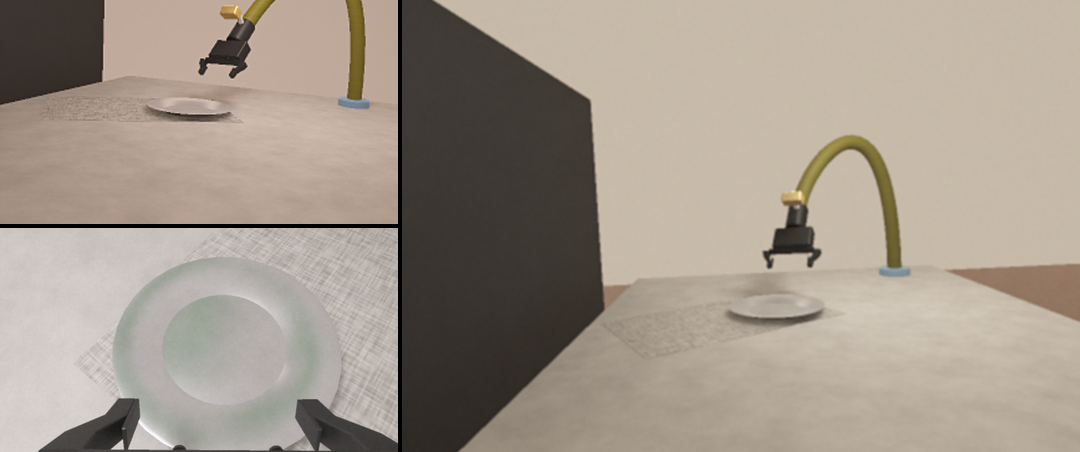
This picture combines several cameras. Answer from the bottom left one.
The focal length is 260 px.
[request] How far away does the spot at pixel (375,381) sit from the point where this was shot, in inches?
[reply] 9.1 inches
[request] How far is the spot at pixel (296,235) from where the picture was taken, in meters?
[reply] 0.324 meters
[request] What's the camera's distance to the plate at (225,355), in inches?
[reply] 9.7 inches
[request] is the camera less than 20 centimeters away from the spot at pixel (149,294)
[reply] nope
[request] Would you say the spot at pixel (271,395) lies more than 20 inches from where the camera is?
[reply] nope
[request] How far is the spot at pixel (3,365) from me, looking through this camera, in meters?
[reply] 0.257 meters
